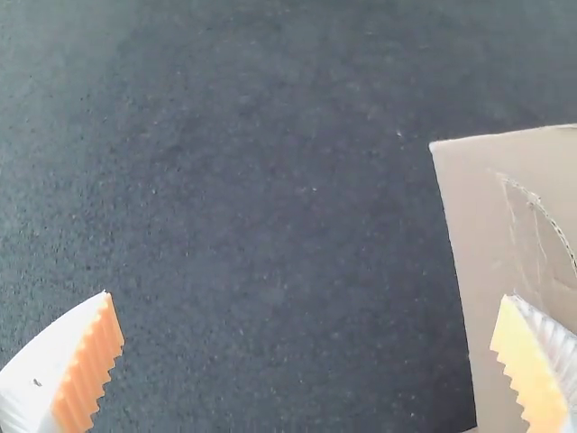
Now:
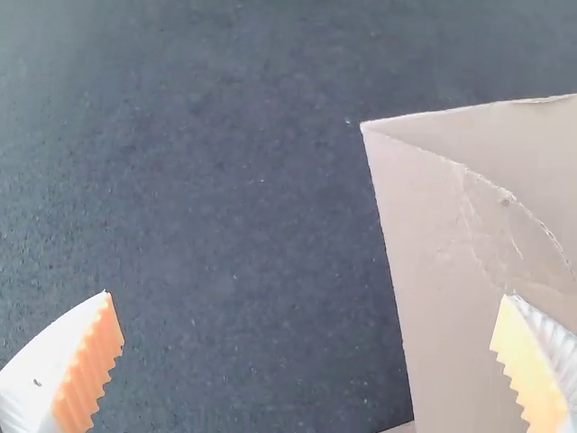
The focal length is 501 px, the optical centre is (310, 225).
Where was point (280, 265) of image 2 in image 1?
[332, 276]
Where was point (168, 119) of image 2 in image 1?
[216, 121]
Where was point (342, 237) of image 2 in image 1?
[394, 250]
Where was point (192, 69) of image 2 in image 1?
[241, 71]
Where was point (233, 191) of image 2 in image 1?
[285, 199]
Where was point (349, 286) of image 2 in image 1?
[400, 299]
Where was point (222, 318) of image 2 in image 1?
[271, 328]
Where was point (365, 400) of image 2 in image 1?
[412, 414]
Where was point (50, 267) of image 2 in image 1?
[88, 268]
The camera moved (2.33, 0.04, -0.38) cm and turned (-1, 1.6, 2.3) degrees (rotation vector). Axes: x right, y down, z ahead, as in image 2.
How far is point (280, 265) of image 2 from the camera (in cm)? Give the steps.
Match in image 1: (332, 276)
Lens distortion: small
With the camera's turn undone = (332, 276) rotated by (1, -1.6, -2.3) degrees = (320, 266)
Disparity in x = 320 - 280 = 40 px
Pixels from centre = 320 - 310 = 10 px
Depth = (focal length * move right - pixels from centre * move ahead) / disparity = (501 * 2.33 - 10 * (-0.38)) / 40 = (1167.33 - (-3.8)) / 40 = 1171.13 / 40 = 29.3 cm
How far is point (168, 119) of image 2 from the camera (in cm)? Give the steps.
Match in image 1: (216, 121)
Lens distortion: too large to triangulate
Depth ≈ 32.8 cm
